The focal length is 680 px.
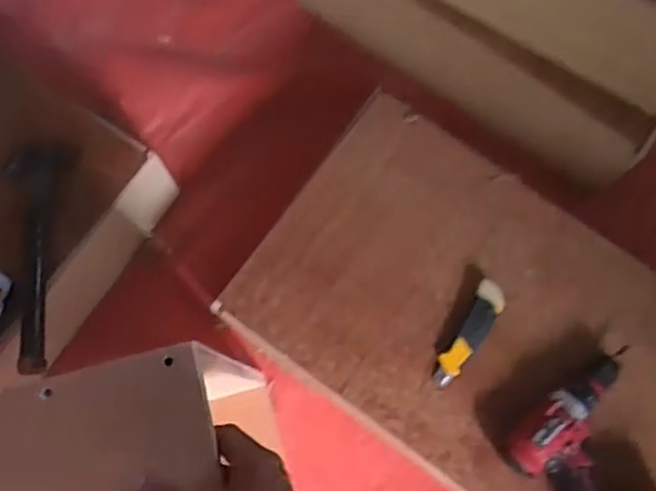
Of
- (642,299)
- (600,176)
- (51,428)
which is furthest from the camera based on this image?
(600,176)

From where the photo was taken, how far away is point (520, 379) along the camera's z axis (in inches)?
35.57

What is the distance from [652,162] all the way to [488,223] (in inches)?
19.39

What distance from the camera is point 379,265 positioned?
952 mm

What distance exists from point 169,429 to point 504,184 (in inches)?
26.02

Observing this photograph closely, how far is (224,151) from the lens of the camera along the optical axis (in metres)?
1.179

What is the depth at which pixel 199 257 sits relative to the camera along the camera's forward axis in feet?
3.701

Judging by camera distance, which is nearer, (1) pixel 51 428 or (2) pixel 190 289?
(1) pixel 51 428

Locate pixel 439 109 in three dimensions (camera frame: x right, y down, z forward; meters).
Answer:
(0.188, -0.230, 1.159)

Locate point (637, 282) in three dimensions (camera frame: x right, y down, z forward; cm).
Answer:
(42.6, 5.1, 94.2)

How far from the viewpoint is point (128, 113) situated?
1.196 m

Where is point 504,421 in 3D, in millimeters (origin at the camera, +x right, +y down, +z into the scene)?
(231, 229, 894)

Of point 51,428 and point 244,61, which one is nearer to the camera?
point 51,428

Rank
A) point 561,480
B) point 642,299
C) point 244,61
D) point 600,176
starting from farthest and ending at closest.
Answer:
point 244,61 > point 600,176 > point 642,299 > point 561,480

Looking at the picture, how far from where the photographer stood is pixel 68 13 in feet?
4.032

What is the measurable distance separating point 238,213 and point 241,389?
291mm

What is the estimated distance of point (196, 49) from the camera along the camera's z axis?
4.037 ft

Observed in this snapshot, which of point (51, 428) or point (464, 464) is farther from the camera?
point (464, 464)

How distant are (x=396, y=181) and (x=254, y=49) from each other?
16.80 inches

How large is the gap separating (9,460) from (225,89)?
852 mm

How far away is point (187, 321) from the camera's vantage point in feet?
3.656

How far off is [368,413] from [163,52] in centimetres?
74.0

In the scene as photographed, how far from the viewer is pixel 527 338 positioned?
913mm
